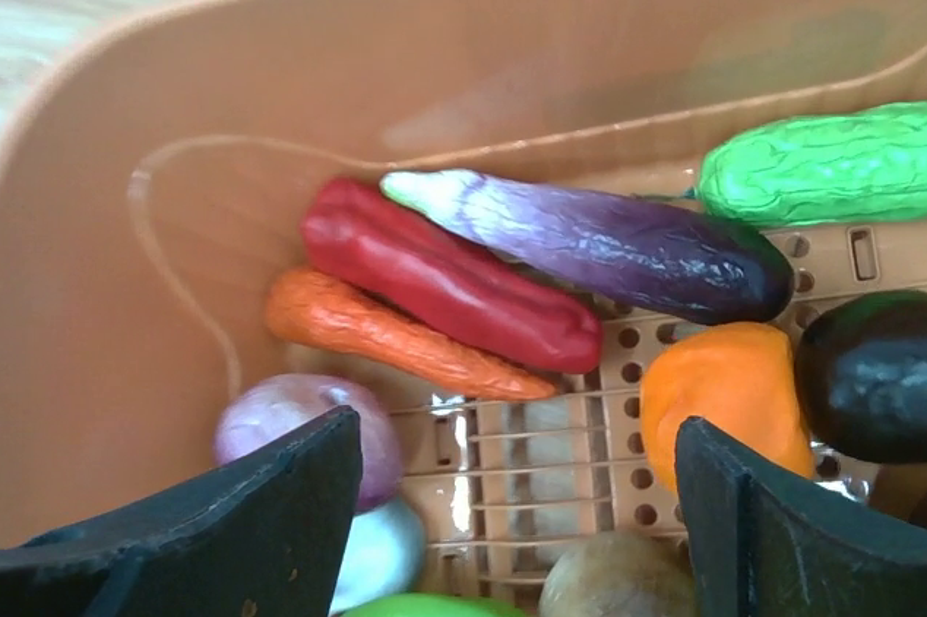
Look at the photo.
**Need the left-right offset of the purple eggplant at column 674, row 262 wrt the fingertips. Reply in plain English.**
To line the gripper up with the purple eggplant at column 674, row 262, it needs to move 57 mm right.

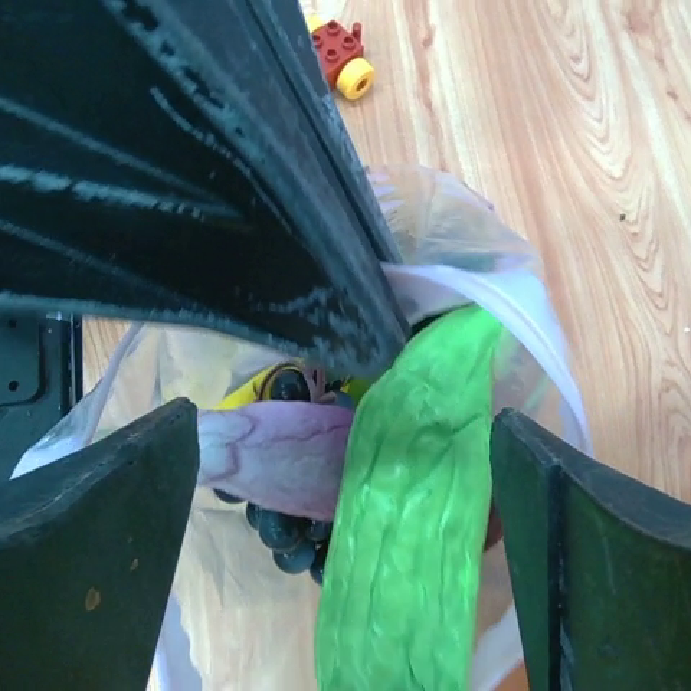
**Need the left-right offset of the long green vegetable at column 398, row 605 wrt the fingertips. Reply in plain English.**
To line the gripper up with the long green vegetable at column 398, row 605, it needs to move 13 mm right.

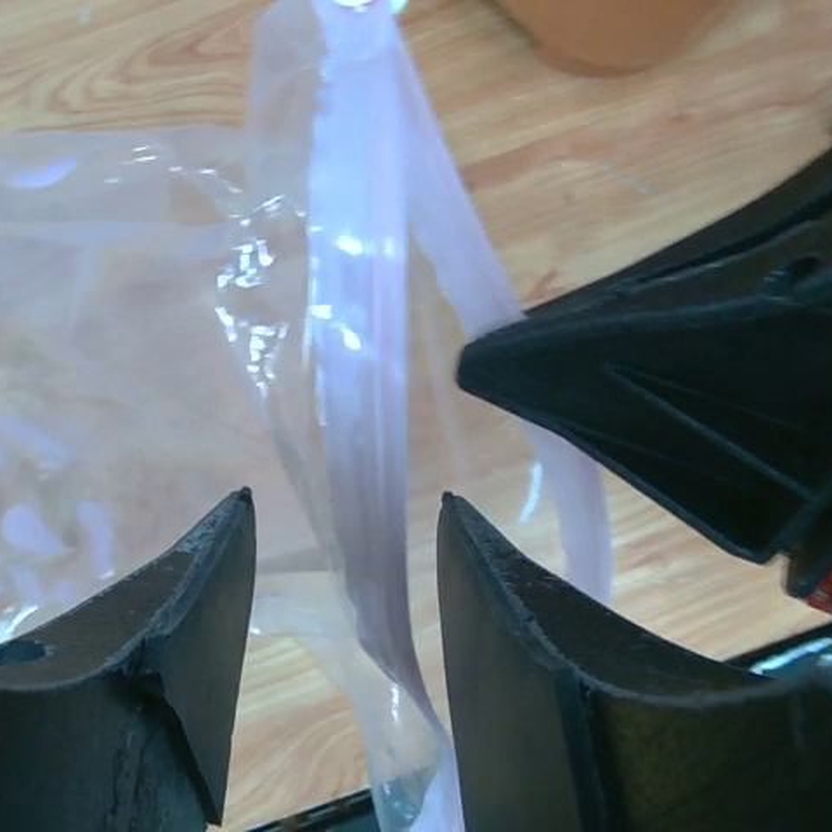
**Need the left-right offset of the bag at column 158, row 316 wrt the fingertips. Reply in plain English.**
To line the gripper up with the bag at column 158, row 316, it needs to move 95 mm left.

